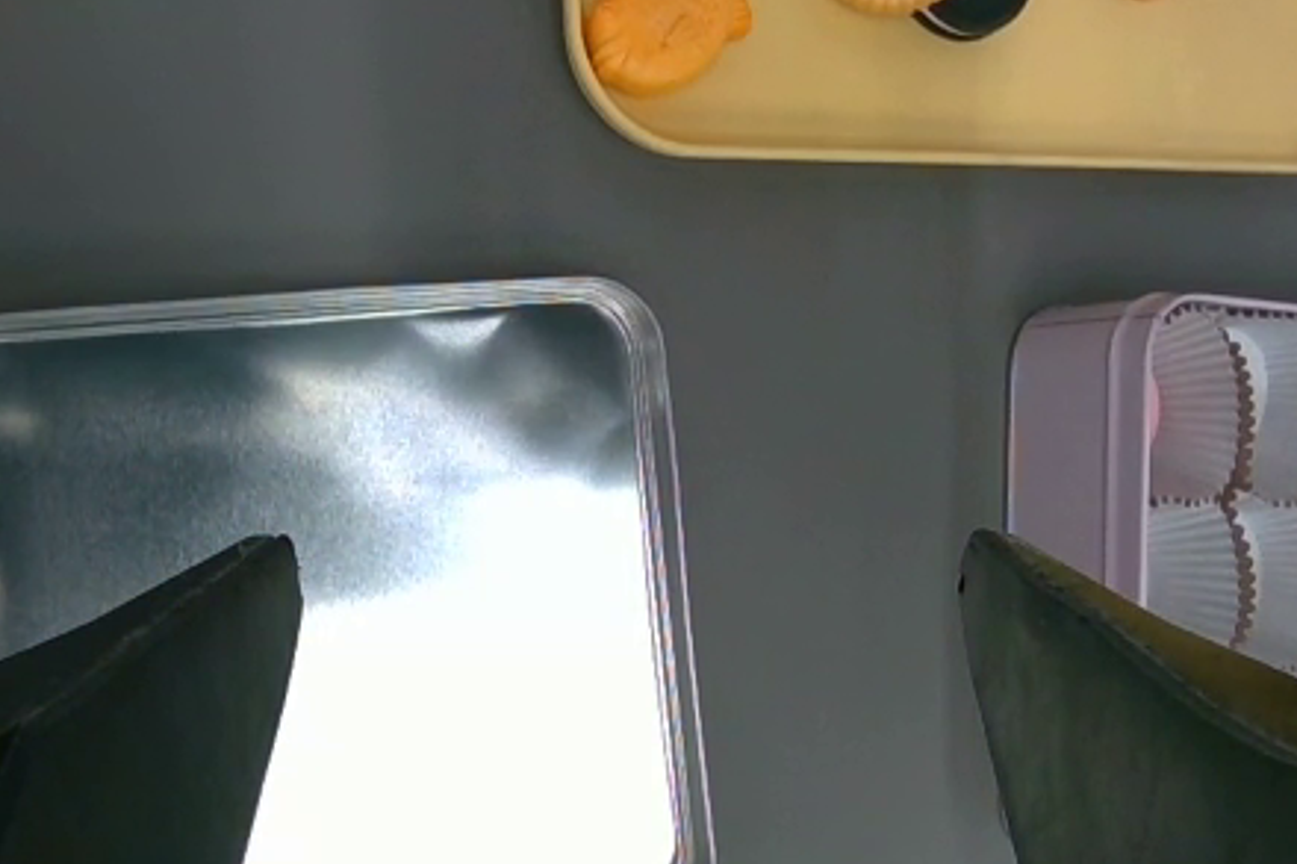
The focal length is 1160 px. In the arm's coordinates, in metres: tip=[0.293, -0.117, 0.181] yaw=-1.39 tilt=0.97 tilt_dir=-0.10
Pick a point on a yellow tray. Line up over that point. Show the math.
Yellow tray: at (1210, 75)
Where the gripper would land: (402, 517)
Gap right in the image ≈ 0.282 m
Gap up in the image ≈ 0.150 m
Image right, in the arm's axes = (cos(yaw), sin(yaw)) = (cos(-1.39), sin(-1.39)) = (0.180, -0.984)
Image up, in the arm's axes = (-sin(yaw), cos(yaw)) = (0.984, 0.180)
Move = gap right × image right + gap up × image up = 0.282 × (0.180, -0.984) + 0.150 × (0.984, 0.180) = (0.198, -0.250) m
Target = tip + move = (0.293, -0.117) + (0.198, -0.250) = (0.491, -0.367) m
Length of the move = √(0.198² + (-0.250)²) = 0.319 m
Lined up to begin with (within 0.02 m)? 0.319 ≥ 0.02, so no
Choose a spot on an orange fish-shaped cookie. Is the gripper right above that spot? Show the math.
Orange fish-shaped cookie: at (667, 13)
Where the gripper would land: (402, 517)
Gap right in the image ≈ 0.066 m
Gap up in the image ≈ 0.134 m
Image right, in the arm's axes = (cos(yaw), sin(yaw)) = (cos(-1.39), sin(-1.39)) = (0.180, -0.984)
Image up, in the arm's axes = (-sin(yaw), cos(yaw)) = (0.984, 0.180)
Move = gap right × image right + gap up × image up = 0.066 × (0.180, -0.984) + 0.134 × (0.984, 0.180) = (0.144, -0.041) m
Target = tip + move = (0.293, -0.117) + (0.144, -0.041) = (0.437, -0.158) m
Length of the move = √(0.144² + (-0.041)²) = 0.150 m
Lined up (within 0.02 m)? 0.150 ≥ 0.02, so no
